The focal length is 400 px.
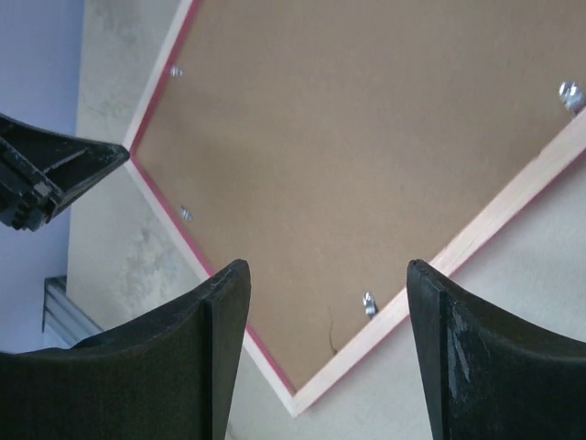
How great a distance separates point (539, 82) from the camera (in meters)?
0.212

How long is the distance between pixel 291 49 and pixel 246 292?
0.241m

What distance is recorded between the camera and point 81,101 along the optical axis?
54.4cm

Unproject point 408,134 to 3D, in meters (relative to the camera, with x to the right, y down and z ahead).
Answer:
(0.079, -0.058, 0.264)

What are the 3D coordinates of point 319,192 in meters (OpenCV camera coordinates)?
(0.021, -0.021, 0.314)

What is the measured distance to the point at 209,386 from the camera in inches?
3.98

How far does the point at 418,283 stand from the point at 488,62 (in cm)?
17.4

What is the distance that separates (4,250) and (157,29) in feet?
1.281

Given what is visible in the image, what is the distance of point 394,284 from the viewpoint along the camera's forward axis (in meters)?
0.279

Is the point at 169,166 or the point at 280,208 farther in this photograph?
the point at 169,166

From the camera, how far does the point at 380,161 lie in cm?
27.9

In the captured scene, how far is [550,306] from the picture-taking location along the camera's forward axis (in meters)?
0.217

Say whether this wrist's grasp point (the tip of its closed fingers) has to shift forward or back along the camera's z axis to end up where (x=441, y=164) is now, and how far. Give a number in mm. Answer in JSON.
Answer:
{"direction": "forward", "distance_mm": 103}

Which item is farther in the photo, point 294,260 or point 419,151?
point 294,260

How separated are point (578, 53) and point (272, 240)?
9.93 inches

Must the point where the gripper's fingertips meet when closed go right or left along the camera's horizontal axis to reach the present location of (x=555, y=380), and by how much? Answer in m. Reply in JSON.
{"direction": "right", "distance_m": 0.020}

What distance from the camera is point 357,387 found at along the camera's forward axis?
0.998 ft

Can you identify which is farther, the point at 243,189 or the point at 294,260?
the point at 243,189

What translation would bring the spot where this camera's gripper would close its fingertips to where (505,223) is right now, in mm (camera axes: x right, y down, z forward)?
(116, -16, 81)

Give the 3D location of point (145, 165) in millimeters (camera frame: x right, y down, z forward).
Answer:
(-163, -61, 462)

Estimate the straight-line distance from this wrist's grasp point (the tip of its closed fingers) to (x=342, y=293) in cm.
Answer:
16.4

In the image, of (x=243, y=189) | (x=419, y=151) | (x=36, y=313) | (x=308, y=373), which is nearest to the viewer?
(x=419, y=151)

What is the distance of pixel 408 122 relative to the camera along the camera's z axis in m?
0.263

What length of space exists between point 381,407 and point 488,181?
18.4 centimetres

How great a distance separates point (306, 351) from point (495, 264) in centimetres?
17.3

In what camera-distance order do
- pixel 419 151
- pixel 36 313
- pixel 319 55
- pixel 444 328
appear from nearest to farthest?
pixel 444 328 → pixel 419 151 → pixel 319 55 → pixel 36 313

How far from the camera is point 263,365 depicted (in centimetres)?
36.5
